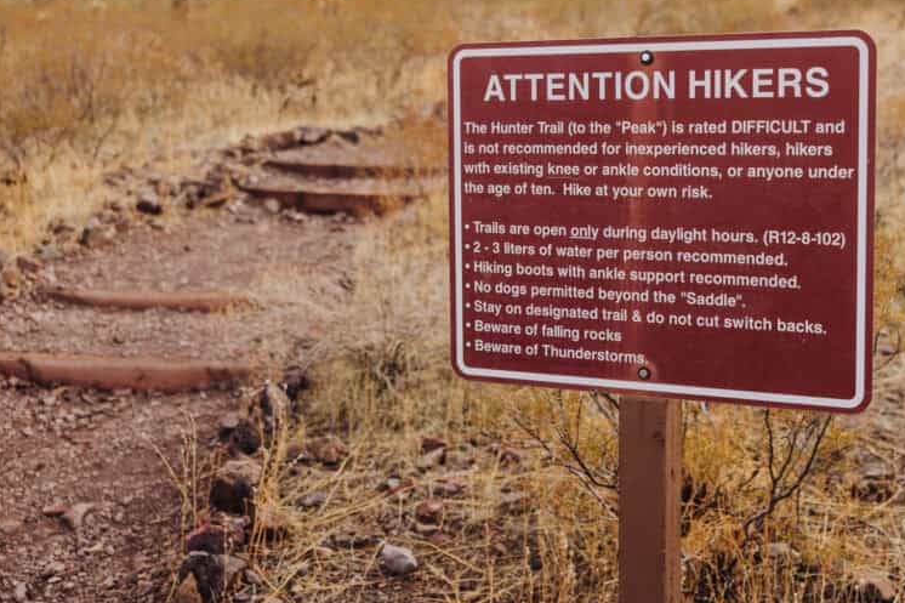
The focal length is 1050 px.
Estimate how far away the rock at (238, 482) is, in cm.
331.5
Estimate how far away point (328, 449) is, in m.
3.699
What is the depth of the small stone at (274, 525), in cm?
324.8
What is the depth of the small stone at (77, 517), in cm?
349.0
